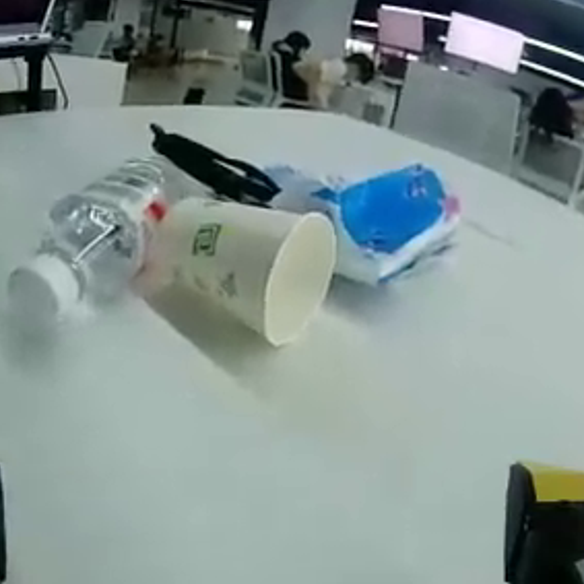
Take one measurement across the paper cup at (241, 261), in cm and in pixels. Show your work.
Real size ≈ 5.6 cm
Edges: (214, 304), (275, 210)
Size in the image = sqrt((275 - 214)^2 + (304 - 210)^2) = 112 px
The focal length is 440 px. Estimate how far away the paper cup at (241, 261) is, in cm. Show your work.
Distance = focal length * real size / size in the image = 440 * 5.6 / 112 = 22.0 cm
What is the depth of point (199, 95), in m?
4.382
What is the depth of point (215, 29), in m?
4.610
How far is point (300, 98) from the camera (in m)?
3.024
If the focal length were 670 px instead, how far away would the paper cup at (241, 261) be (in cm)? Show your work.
Distance = focal length * real size / size in the image = 670 * 5.6 / 112 = 33.5 cm
